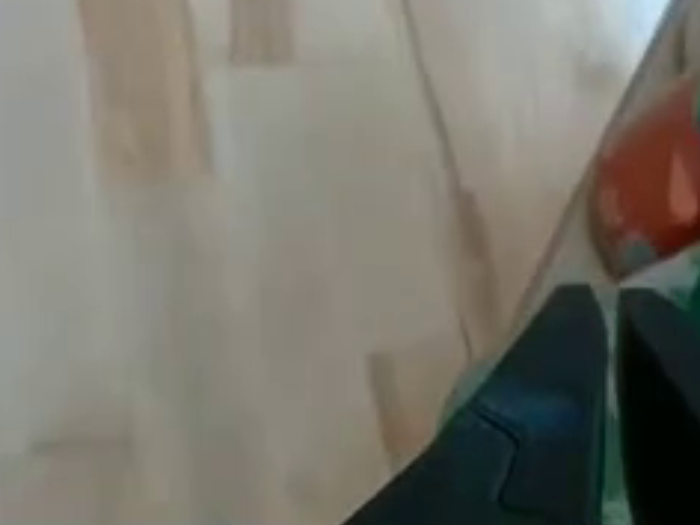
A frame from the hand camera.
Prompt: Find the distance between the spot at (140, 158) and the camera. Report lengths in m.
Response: Somewhere near 0.393 m.

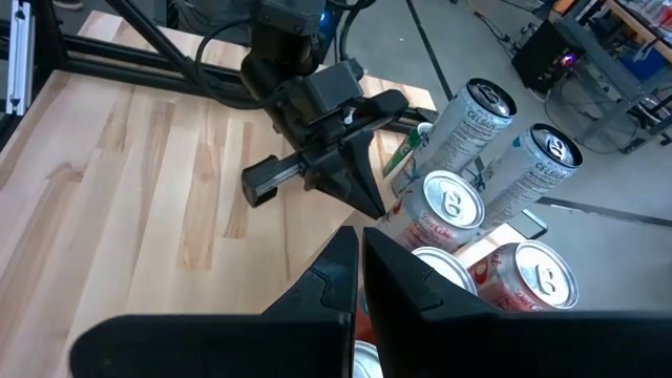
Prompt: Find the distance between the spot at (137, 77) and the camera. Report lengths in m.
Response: Somewhere near 0.574 m.

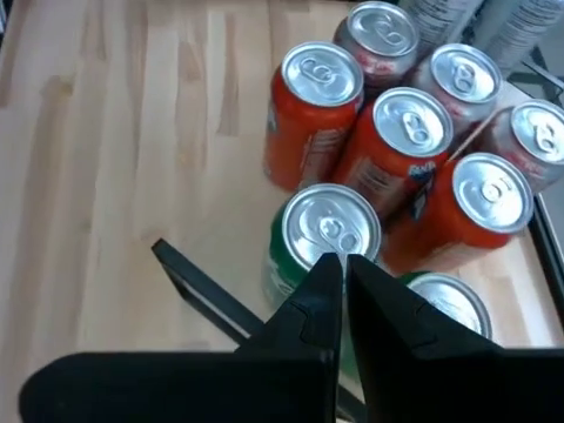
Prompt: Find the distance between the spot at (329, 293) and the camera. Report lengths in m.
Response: Somewhere near 0.079 m.

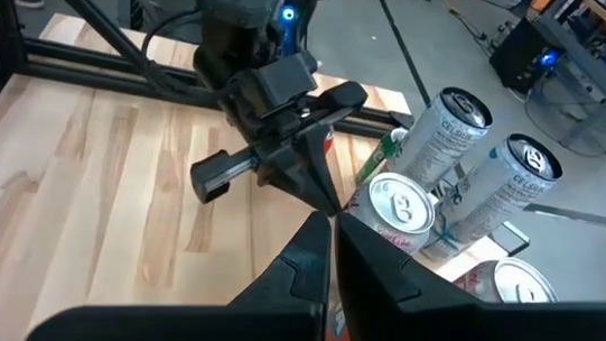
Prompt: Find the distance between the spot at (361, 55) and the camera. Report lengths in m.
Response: Somewhere near 2.624 m.

